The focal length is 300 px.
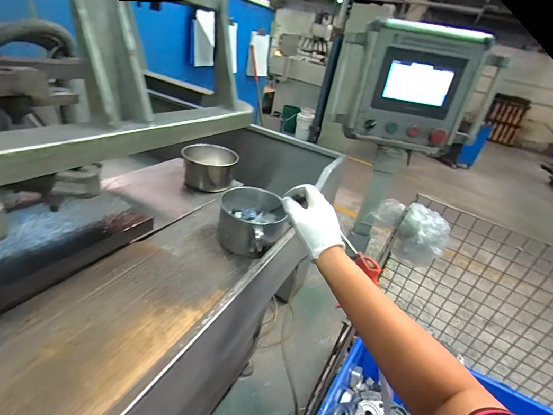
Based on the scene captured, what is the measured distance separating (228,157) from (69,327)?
556 millimetres

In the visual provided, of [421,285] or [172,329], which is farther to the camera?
[421,285]

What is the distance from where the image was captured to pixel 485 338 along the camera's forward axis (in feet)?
4.02

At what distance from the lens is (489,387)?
839mm

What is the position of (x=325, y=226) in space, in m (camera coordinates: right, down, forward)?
(0.071, 0.027, 0.435)

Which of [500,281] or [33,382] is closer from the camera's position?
[33,382]

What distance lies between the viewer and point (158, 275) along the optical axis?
455 mm

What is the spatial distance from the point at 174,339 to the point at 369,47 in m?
0.76

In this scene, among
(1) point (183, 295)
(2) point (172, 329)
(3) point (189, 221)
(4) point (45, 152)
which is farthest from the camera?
(3) point (189, 221)

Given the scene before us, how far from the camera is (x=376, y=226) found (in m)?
0.97

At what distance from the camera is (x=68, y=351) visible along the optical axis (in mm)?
337

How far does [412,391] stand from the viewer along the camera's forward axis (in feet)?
1.16

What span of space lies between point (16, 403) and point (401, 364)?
0.41 m

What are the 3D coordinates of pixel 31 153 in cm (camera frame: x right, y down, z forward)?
(-22.4, -5.0, 27.3)

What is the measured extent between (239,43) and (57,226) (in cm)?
203.2

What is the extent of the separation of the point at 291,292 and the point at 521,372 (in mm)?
1002

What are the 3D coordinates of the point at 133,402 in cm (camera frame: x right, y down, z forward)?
(-14.8, 20.0, 30.8)

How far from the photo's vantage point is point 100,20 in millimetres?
332

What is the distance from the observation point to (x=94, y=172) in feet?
1.04

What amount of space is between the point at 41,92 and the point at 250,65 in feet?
6.36

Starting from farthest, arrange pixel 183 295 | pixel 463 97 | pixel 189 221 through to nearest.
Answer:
1. pixel 463 97
2. pixel 189 221
3. pixel 183 295

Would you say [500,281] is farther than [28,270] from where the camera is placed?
Yes

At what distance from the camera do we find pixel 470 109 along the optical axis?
2.643 feet
